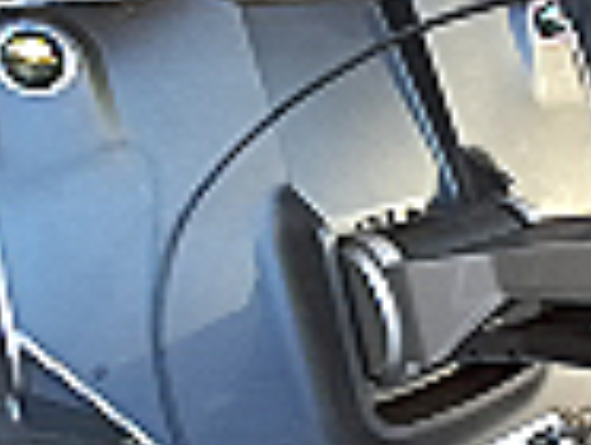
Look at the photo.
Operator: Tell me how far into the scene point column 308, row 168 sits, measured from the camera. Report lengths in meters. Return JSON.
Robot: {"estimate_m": 0.528}
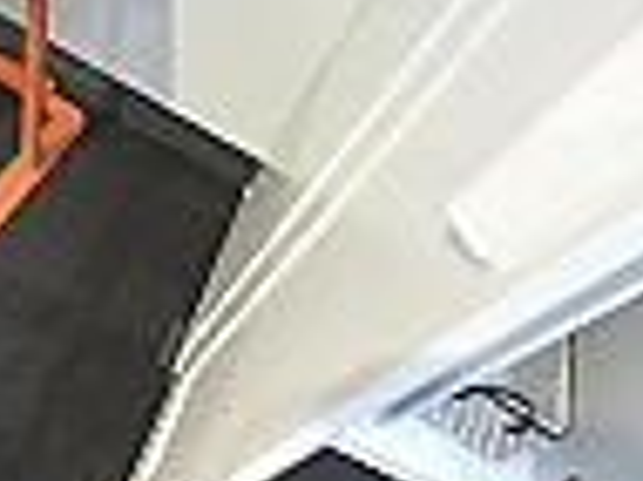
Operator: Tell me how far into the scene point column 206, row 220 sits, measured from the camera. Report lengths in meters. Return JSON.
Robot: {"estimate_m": 1.314}
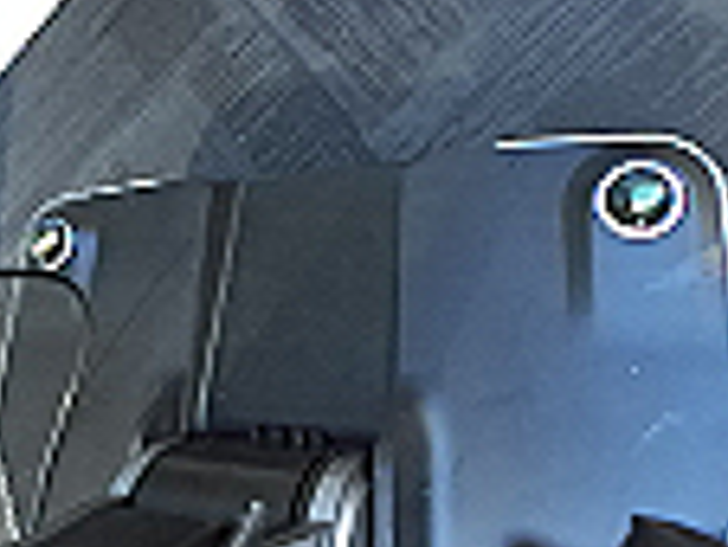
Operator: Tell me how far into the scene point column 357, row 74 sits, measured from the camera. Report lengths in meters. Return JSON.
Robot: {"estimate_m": 0.770}
